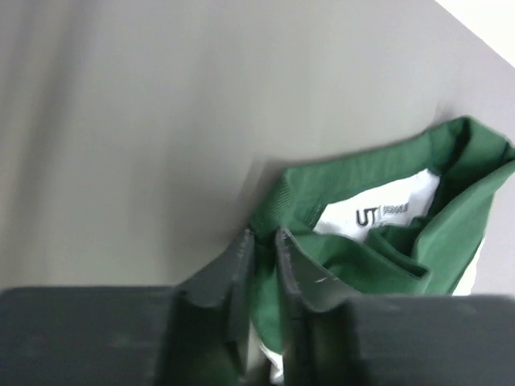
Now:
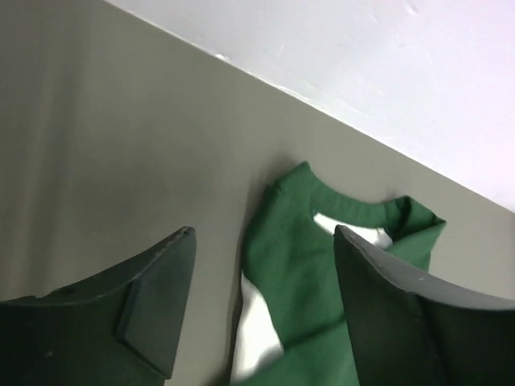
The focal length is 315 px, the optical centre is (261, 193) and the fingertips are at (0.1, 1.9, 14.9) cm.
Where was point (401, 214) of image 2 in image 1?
[456, 142]
